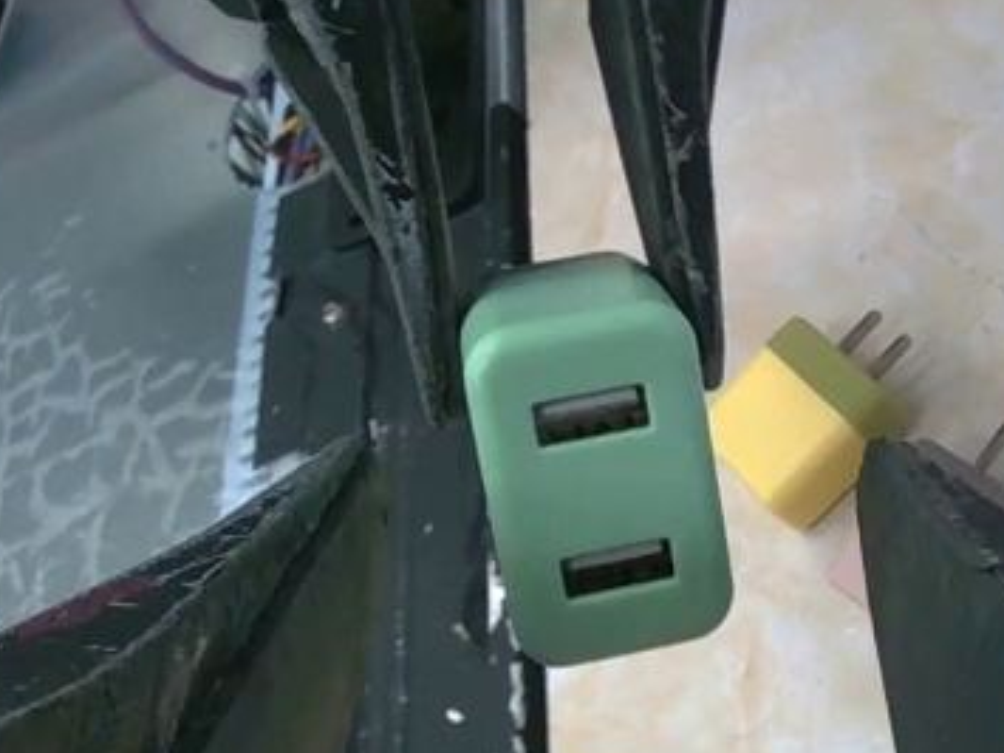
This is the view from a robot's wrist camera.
1. Reading this photo right to left, which comes first, the teal two-prong plug at (x=586, y=409) or the yellow plug at (x=804, y=403)?
the yellow plug
2. If a portrait-mode effect kept the foreground crisp and blurred the background, which of the teal two-prong plug at (x=586, y=409) or the yellow plug at (x=804, y=403) would end up sharper?
the teal two-prong plug
3. Is it wrong to say the teal two-prong plug at (x=586, y=409) isn't to the right of the yellow plug at (x=804, y=403)?
no
